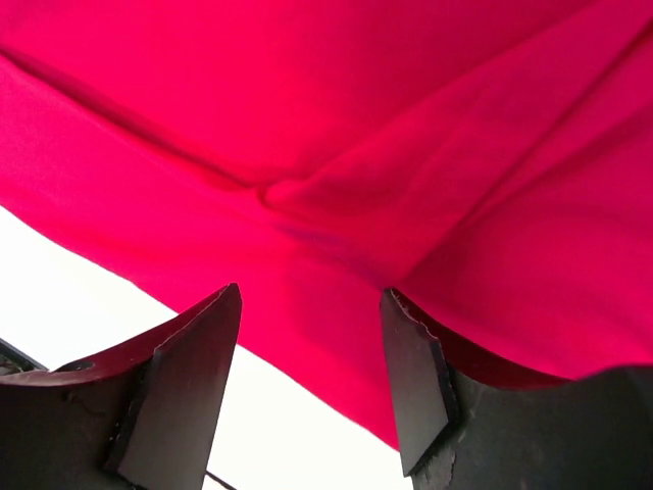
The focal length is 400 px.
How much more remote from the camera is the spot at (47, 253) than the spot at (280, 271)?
94 mm

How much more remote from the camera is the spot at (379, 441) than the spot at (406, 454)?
115 mm

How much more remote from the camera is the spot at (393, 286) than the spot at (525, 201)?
37 mm

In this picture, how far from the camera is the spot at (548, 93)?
117 mm

